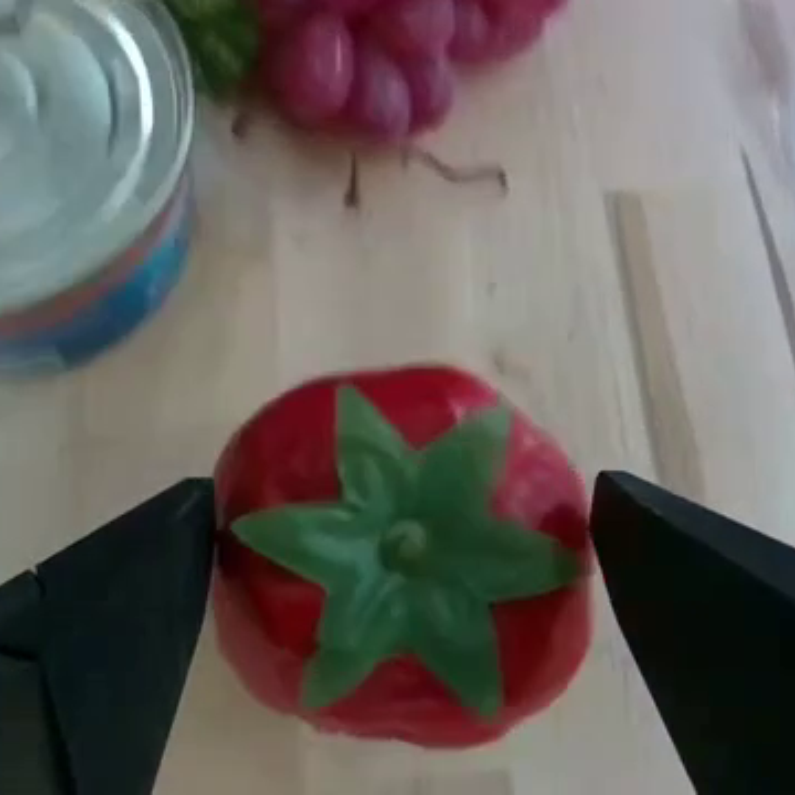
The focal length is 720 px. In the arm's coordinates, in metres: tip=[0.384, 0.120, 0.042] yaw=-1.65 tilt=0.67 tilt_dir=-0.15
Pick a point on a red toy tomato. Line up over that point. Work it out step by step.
Red toy tomato: at (403, 592)
Where the gripper would land: (421, 513)
Error right in the image ≈ -0.004 m
Error up in the image ≈ -0.012 m
Image right, in the arm's axes = (cos(yaw), sin(yaw)) = (cos(-1.65), sin(-1.65)) = (-0.079, -0.997)
Image up, in the arm's axes = (-sin(yaw), cos(yaw)) = (0.997, -0.079)
Move = error right × image right + error up × image up = -0.004 × (-0.079, -0.997) + (-0.012) × (0.997, -0.079) = (-0.012, 0.005) m
Target = tip + move = (0.384, 0.120) + (-0.012, 0.005) = (0.372, 0.125) m
Distance to move = √((-0.012)² + 0.005²) = 0.013 m
Lined up to begin with (within 0.02 m)? 0.013 < 0.02, so yes
